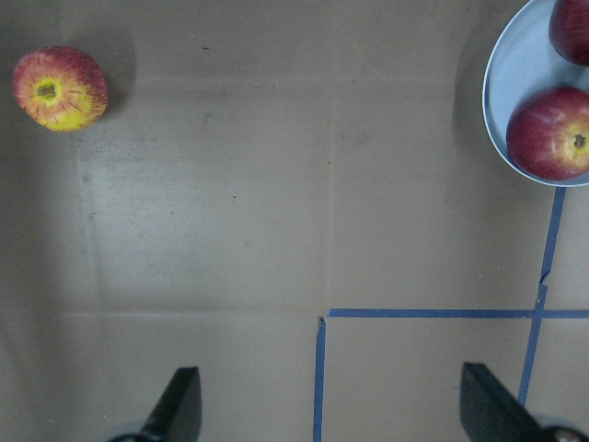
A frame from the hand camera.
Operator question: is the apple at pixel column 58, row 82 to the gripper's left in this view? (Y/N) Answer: Y
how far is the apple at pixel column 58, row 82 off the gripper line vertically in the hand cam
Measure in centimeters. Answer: 15.2 cm up
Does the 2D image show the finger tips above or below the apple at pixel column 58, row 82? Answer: below
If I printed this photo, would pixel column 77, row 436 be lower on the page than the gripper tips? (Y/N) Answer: Y
